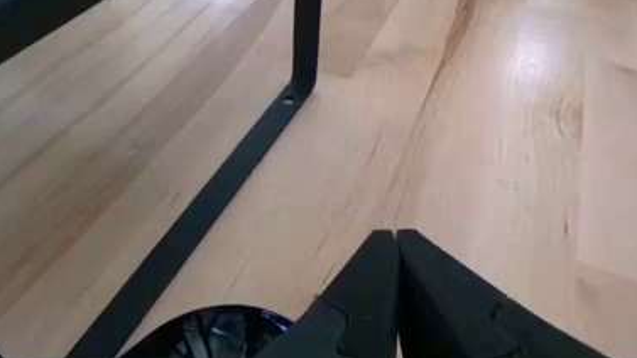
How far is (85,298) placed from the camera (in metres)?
0.217

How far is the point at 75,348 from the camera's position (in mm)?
203

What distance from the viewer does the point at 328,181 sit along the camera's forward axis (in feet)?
0.886

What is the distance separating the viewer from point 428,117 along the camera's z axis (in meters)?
0.310

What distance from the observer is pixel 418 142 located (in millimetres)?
294

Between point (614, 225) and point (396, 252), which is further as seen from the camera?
point (614, 225)

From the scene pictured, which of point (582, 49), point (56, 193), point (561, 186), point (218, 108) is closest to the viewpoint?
point (56, 193)

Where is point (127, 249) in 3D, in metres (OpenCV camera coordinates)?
(-0.080, 0.029, 0.234)

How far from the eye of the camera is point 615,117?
322mm

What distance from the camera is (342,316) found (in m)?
0.070

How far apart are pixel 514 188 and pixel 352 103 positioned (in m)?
0.102

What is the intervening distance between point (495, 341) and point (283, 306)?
16.4cm

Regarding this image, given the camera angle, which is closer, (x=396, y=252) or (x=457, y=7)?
(x=396, y=252)

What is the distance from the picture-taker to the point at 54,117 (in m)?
0.289

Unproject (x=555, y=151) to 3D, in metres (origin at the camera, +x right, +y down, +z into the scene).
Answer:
(0.132, -0.015, 0.297)

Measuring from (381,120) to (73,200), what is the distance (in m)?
0.160

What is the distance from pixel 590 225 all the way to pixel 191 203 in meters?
0.191

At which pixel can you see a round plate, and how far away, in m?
(210, 336), 0.182 m
